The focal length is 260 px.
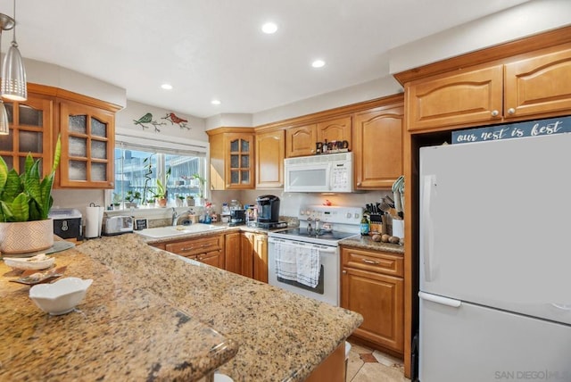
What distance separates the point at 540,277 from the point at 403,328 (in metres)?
0.99

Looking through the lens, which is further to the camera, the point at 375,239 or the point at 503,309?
the point at 375,239

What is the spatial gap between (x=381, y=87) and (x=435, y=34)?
0.73 meters

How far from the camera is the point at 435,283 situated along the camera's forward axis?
1690 millimetres

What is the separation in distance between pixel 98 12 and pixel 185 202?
2430mm

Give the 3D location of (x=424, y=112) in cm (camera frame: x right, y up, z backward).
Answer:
(97, 55, -183)

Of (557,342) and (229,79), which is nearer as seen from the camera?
(557,342)

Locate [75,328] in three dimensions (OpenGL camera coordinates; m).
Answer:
(-0.44, -0.29, -0.55)

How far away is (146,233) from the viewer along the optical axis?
284 cm

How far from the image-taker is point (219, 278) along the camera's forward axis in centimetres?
129

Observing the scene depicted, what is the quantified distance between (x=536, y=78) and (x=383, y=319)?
6.30 feet

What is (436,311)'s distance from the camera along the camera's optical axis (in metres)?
1.69

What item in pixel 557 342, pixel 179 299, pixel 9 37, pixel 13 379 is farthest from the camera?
pixel 9 37

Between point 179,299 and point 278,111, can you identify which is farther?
point 278,111

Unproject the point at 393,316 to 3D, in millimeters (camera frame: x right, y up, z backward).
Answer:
(858, -1000, -2088)

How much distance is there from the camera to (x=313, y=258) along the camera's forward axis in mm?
2492

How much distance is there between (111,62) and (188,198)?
1.91 m

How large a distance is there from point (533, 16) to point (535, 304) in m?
1.56

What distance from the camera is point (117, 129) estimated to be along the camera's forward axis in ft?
9.69

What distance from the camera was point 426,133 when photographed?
6.19ft

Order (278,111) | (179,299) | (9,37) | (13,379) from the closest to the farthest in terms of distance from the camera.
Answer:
(13,379) < (179,299) < (9,37) < (278,111)

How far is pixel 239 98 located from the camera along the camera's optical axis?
9.83 feet

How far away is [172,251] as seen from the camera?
8.79ft
